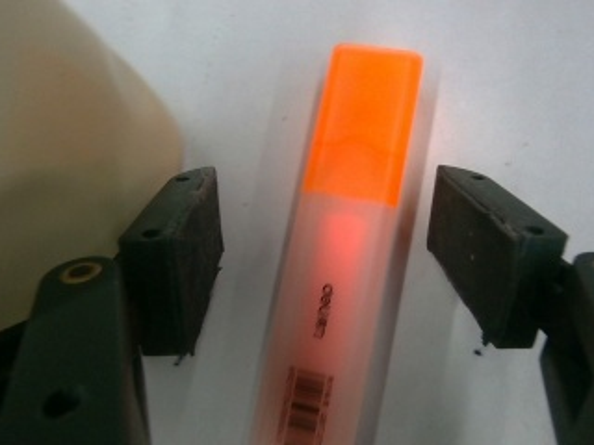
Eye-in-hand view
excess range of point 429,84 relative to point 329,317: 2.1 cm
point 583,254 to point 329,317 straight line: 5.2 cm
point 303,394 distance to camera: 9.2 cm
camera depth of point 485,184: 8.4 cm
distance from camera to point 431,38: 11.7 cm
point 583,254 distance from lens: 6.7 cm
